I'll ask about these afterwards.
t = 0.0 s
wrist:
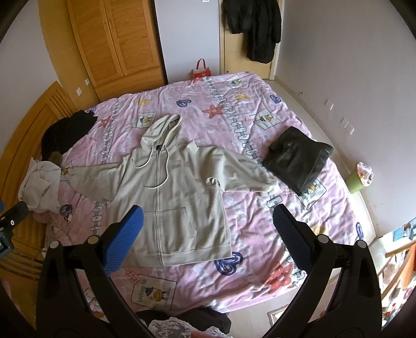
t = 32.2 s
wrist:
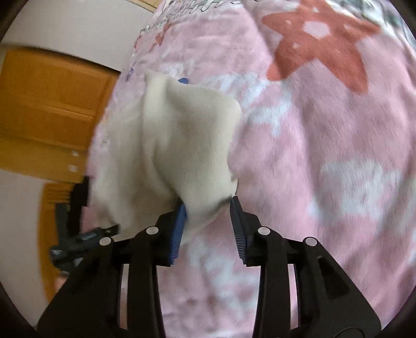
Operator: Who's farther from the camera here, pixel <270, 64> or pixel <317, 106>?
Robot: pixel <270, 64>
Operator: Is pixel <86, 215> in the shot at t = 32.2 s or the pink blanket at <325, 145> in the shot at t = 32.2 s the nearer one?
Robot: the pink blanket at <325, 145> in the shot at t = 32.2 s
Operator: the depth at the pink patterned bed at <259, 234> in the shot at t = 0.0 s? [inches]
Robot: 25.1 inches
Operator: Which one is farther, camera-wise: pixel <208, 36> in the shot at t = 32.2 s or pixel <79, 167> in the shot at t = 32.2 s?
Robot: pixel <79, 167> in the shot at t = 32.2 s
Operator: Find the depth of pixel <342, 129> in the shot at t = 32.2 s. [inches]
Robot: 3.7 inches
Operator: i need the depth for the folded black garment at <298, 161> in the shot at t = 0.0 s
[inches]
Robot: 30.7 inches
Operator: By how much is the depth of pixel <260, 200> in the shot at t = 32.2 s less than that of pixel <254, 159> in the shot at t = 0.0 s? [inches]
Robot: 29.2 inches
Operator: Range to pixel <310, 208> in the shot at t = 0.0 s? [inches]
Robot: 27.1 inches
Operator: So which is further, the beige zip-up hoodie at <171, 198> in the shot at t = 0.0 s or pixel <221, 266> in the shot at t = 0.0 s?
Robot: the beige zip-up hoodie at <171, 198> in the shot at t = 0.0 s
